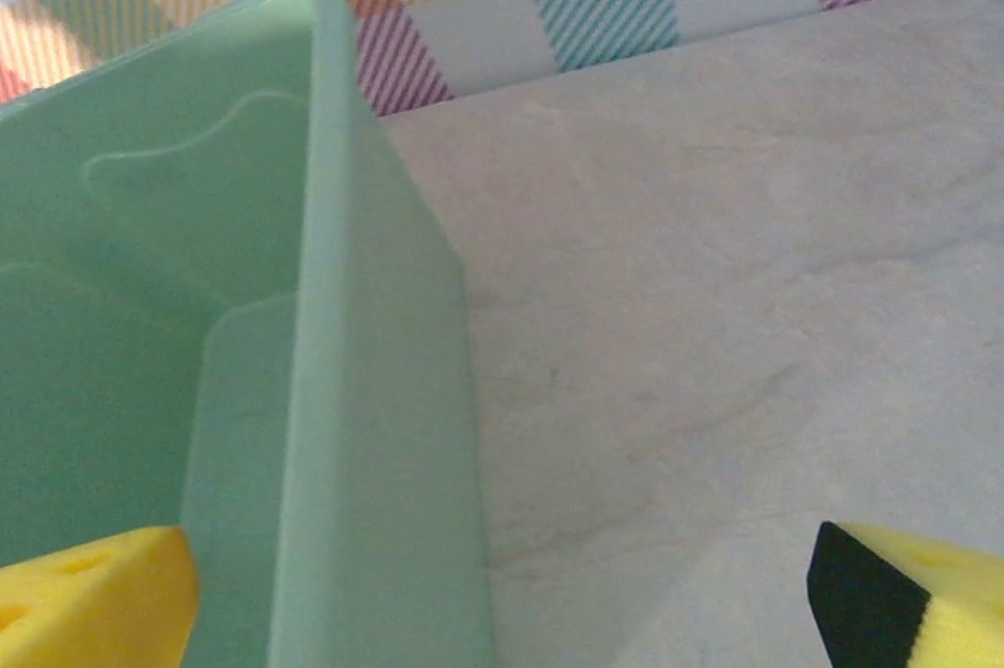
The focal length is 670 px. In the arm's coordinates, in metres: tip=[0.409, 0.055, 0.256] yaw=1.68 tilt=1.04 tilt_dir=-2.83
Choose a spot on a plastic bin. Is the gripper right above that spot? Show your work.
Plastic bin: pixel (212, 316)
Going straight down, the gripper lands at: (680, 661)
Offset right in the picture ≈ -0.297 m
Offset up in the picture ≈ 0.228 m
Picture right, in the arm's axes = (cos(yaw), sin(yaw)) = (cos(1.68), sin(1.68)) = (-0.109, 0.994)
Picture up, in the arm's axes = (-sin(yaw), cos(yaw)) = (-0.994, -0.109)
Move = offset right × picture right + offset up × picture up = -0.297 × (-0.109, 0.994) + 0.228 × (-0.994, -0.109) = (-0.194, -0.320) m
Goal = tip + move = (0.409, 0.055) + (-0.194, -0.320) = (0.215, -0.265) m
Length of the move = √((-0.194)² + (-0.320)²) = 0.374 m
Lined up (within 0.02 m)? 0.374 ≥ 0.02, so no
